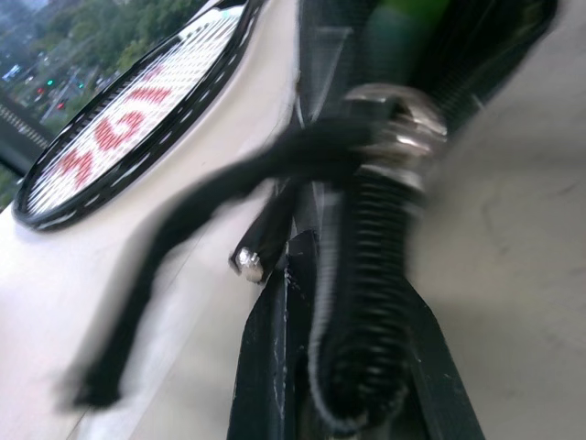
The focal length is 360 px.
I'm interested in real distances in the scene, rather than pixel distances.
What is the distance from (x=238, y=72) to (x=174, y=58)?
0.433 feet

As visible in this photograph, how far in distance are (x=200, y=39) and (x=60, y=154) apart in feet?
0.72

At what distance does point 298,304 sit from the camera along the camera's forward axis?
0.227ft

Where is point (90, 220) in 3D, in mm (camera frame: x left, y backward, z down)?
(179, -318, -1)

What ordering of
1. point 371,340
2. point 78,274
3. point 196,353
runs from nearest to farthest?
point 371,340 < point 196,353 < point 78,274

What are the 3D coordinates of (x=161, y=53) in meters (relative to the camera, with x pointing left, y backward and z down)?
(0.177, -0.488, -0.229)

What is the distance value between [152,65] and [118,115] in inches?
3.93

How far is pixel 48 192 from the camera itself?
372 mm

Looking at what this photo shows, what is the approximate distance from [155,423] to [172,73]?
0.37m

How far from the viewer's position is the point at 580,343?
0.331 feet

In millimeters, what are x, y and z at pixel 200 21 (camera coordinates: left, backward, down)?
(121, -478, -267)

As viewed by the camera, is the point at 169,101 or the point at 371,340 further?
the point at 169,101

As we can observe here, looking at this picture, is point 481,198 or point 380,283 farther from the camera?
point 481,198

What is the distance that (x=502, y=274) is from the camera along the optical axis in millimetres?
124

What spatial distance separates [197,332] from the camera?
17.9 cm

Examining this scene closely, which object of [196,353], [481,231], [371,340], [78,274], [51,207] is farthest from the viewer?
[51,207]

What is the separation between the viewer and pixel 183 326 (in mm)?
185

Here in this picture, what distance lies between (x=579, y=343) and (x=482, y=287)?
3.0 cm

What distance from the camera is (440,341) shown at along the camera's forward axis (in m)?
0.07

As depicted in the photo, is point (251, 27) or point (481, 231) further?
point (251, 27)

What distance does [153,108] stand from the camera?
1.217 ft

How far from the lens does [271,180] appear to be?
76mm

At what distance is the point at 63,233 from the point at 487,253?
34.2 cm
